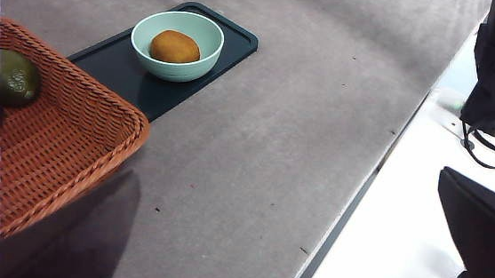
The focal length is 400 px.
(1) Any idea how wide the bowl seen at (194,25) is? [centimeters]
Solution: 11.6 centimeters
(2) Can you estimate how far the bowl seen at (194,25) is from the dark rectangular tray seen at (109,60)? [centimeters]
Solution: 12.8 centimeters
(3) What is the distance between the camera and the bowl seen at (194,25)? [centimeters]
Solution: 59.6 centimeters
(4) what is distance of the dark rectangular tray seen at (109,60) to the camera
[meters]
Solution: 0.573 meters
